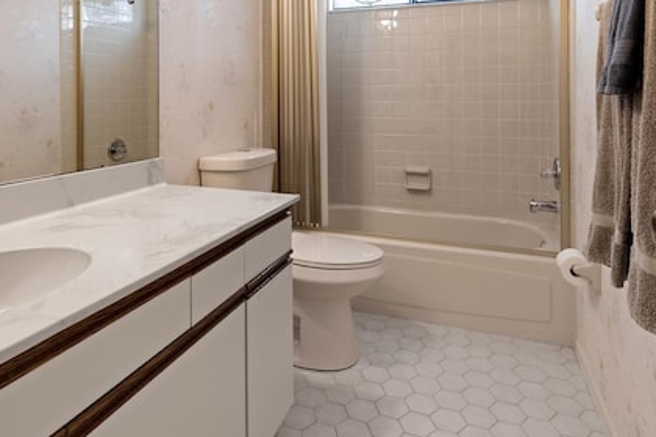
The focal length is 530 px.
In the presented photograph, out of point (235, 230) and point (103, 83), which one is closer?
point (235, 230)

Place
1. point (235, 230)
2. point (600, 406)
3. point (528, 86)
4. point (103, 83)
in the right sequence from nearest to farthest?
1. point (235, 230)
2. point (103, 83)
3. point (600, 406)
4. point (528, 86)

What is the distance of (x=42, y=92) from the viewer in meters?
1.33

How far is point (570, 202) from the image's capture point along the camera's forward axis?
2.38 m

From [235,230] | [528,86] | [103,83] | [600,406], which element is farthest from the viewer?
[528,86]

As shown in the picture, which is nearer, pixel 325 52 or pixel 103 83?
pixel 103 83

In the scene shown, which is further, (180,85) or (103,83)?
(180,85)

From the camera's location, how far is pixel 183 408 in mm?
1047

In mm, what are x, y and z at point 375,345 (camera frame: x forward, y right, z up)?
(2396, 210, -563)

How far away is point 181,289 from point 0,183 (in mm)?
583

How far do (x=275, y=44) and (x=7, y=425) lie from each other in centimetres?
239

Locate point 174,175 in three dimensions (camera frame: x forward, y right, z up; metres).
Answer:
(1.99, -0.59, 0.17)

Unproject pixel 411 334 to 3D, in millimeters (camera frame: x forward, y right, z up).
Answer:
(2508, 387, -538)

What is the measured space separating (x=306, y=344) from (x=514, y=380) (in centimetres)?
82

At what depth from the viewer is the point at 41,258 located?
105cm

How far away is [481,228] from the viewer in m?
3.05

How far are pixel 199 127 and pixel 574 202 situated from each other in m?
1.63

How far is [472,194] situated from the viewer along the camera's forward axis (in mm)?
3062

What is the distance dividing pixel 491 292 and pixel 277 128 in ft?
4.43

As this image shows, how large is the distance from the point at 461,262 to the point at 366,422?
1003 mm

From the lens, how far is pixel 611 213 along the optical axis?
4.03 feet

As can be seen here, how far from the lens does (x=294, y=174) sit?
2.84m

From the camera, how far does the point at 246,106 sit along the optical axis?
8.44 ft
